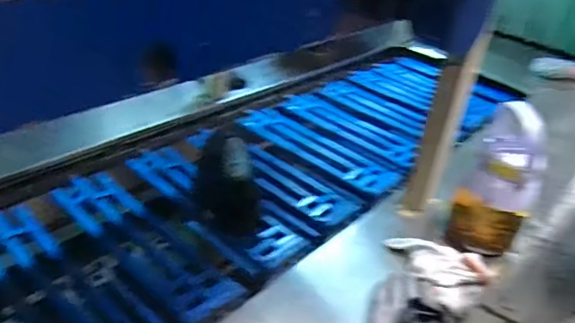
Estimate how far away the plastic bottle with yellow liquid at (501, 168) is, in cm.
70.6
